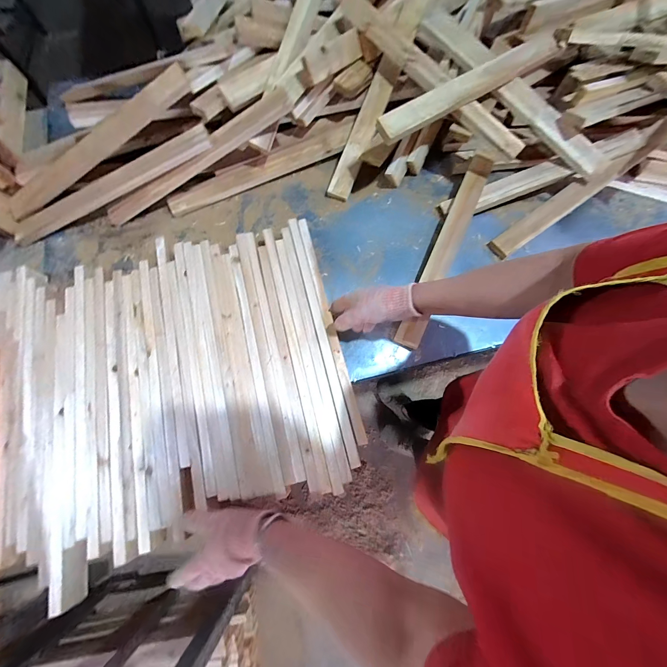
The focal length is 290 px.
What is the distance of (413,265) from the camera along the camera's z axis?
671 millimetres

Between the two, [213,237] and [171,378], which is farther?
[213,237]

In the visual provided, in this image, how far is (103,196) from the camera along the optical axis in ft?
2.21

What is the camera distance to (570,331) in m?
0.23

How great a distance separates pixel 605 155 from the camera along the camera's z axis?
2.166ft

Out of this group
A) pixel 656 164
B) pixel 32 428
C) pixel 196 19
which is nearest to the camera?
pixel 32 428

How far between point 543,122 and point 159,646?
1553mm

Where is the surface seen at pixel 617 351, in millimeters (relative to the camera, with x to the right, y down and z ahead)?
(194, 12, 198)

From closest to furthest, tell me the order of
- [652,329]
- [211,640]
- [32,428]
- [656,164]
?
[652,329], [32,428], [211,640], [656,164]

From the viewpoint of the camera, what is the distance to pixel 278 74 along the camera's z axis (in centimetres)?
64.3

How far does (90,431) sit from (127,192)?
1.765 ft

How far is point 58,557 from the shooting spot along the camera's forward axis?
1.485 ft

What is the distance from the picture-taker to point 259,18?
68.1cm

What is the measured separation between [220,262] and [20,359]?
40.5cm

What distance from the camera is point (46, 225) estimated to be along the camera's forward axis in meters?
0.68

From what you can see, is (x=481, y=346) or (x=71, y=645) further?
(x=71, y=645)

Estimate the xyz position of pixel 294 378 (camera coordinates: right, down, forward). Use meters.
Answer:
(-0.071, 0.084, 0.534)

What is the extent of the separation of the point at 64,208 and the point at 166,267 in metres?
0.32

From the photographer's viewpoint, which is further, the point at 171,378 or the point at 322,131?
the point at 322,131

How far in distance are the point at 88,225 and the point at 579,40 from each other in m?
1.22

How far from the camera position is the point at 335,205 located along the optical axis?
0.71 metres

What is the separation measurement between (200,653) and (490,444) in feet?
2.60

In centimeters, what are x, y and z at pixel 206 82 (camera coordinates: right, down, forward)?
(-30.1, -59.6, 68.7)
